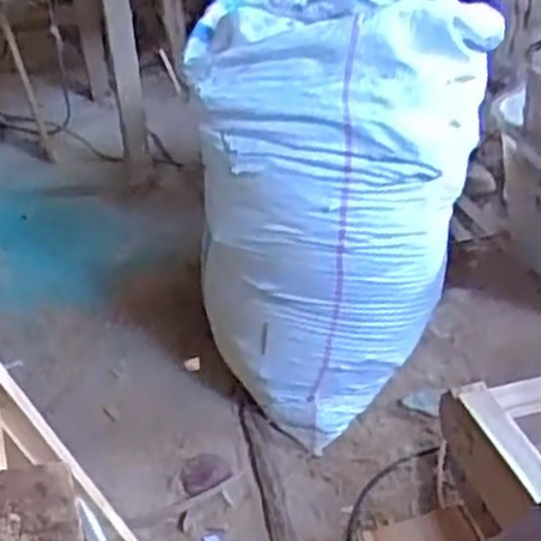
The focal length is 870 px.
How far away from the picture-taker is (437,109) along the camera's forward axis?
1383mm

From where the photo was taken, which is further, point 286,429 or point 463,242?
point 463,242

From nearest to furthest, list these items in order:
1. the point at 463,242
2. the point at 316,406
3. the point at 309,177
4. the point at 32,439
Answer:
1. the point at 32,439
2. the point at 309,177
3. the point at 316,406
4. the point at 463,242

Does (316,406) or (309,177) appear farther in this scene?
(316,406)

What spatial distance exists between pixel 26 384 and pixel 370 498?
2.333ft

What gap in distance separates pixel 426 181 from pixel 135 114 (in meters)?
1.021

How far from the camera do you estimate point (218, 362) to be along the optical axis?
5.794ft

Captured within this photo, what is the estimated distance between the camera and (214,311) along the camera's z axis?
1.734m

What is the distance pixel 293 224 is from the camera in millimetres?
1408

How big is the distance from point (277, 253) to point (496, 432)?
1.462 feet

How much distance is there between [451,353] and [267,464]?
1.489 ft

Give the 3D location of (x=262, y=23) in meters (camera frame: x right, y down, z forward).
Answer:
(-0.014, -0.362, 1.346)

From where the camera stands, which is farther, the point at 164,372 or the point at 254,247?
the point at 164,372

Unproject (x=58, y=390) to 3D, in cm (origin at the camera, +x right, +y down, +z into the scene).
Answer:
(-41.5, 23.4, 166.7)

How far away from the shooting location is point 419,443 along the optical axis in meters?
1.577

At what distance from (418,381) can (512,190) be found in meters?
0.405

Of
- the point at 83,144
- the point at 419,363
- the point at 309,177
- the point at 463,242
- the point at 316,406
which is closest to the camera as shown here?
the point at 309,177

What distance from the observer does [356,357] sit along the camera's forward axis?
155.8 cm

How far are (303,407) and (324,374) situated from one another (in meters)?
0.074

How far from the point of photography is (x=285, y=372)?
1.547 meters

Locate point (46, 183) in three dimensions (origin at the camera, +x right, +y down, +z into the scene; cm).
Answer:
(-57.9, -22.3, 225.1)

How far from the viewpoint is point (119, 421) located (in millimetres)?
1640

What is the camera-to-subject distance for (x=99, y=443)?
1587mm
